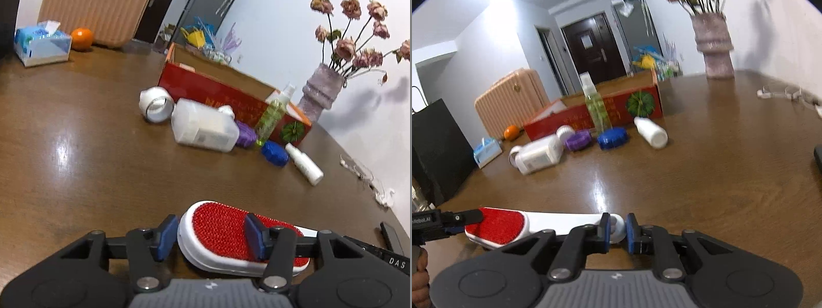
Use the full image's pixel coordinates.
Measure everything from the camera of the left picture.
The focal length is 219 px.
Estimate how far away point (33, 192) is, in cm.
13.8
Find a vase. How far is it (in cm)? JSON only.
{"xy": [321, 93], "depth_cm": 70.8}
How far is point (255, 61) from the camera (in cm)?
168.2
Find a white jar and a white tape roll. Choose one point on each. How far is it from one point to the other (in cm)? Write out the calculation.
White jar: at (205, 128), depth ≈ 28.0 cm
White tape roll: at (155, 105), depth ≈ 29.3 cm
Difference across the image ≈ 8.0 cm
Depth difference = 29.3 − 28.0 = 1.3 cm
Straight-line distance = √(difference across the image² + depth difference²) = √(8.0² + 1.3²) = 8.1 cm
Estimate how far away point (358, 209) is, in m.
0.41
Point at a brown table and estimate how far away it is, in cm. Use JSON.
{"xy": [68, 145], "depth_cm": 19.5}
